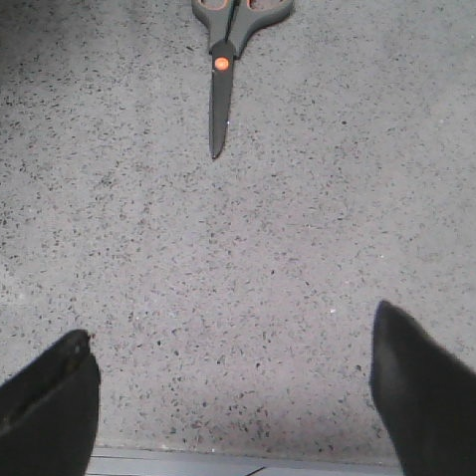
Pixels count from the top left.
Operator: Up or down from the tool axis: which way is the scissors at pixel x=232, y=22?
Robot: up
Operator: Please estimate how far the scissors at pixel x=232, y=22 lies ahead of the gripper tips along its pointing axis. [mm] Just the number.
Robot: 309
